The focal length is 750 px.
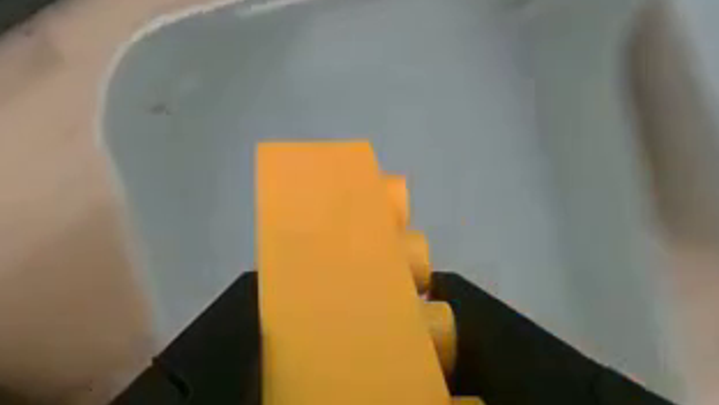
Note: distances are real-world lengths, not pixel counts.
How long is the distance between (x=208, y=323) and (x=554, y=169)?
203mm

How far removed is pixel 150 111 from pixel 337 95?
6.2 centimetres

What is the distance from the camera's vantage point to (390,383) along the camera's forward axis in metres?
0.078

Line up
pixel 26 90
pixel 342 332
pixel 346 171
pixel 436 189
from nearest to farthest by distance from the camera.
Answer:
pixel 342 332
pixel 346 171
pixel 26 90
pixel 436 189

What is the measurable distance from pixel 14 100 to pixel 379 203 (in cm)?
17.7

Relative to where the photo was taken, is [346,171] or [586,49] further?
[586,49]

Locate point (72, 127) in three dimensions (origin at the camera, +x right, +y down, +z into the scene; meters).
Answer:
(-0.096, -0.025, 0.241)

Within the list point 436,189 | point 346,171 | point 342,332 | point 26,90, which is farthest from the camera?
point 436,189

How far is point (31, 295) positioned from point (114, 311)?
1.15 inches

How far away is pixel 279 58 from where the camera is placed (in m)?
0.243

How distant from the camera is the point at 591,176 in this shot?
254 millimetres

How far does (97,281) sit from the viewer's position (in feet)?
0.832

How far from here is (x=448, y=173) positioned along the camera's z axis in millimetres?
263

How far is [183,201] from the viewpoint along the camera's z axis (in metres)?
0.245

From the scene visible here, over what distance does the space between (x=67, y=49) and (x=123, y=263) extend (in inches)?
2.97

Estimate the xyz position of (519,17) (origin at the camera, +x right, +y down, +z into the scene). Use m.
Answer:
(0.053, -0.062, 0.253)

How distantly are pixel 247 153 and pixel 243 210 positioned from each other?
2.0 centimetres

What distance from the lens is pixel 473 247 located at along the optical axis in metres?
0.271

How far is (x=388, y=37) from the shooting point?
248 millimetres

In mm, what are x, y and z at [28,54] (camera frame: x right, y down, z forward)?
(-109, -49, 233)

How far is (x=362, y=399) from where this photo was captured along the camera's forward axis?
0.075 meters

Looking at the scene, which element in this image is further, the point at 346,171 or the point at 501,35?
the point at 501,35
